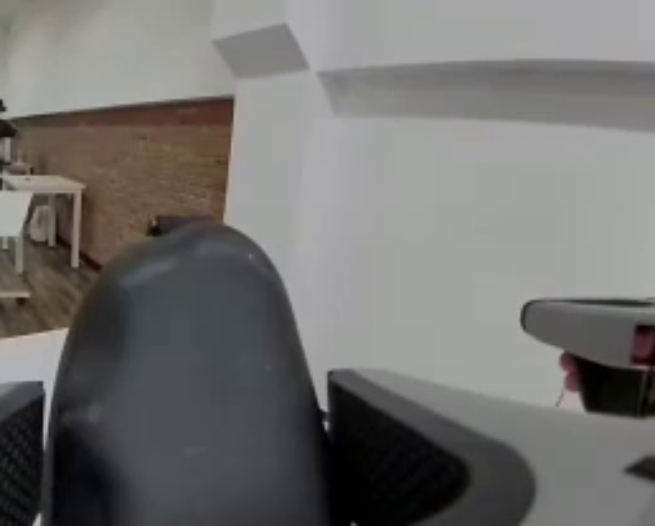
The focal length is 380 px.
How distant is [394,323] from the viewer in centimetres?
156.4

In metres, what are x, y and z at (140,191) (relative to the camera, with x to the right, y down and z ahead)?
(-1.156, -0.443, 2.206)

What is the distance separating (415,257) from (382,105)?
0.575 metres

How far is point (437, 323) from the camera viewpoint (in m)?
1.493

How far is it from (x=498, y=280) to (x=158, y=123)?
193.4cm

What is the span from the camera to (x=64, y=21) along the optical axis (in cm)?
224.8

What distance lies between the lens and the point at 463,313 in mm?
1445

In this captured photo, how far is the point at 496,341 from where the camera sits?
1.406m

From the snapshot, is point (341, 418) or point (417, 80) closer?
point (341, 418)

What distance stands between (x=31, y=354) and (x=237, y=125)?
1.310 metres

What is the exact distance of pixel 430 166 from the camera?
56.08 inches

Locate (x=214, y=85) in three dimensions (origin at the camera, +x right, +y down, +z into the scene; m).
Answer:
(-0.498, -0.863, 1.685)

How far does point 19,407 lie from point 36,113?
382.0 cm

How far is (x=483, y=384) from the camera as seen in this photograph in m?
1.438

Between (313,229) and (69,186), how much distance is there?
2045 mm

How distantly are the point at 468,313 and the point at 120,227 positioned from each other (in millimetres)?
2122

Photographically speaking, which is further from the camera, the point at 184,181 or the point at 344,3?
the point at 184,181

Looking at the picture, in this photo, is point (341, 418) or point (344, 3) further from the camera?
point (344, 3)

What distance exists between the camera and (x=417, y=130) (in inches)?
55.97

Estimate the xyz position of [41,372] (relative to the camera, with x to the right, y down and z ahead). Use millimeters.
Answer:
(-431, 197, 493)

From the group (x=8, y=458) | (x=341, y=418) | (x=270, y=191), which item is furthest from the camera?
(x=270, y=191)

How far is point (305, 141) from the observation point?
1442 mm

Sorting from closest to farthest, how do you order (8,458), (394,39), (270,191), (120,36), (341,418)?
(8,458)
(341,418)
(394,39)
(270,191)
(120,36)
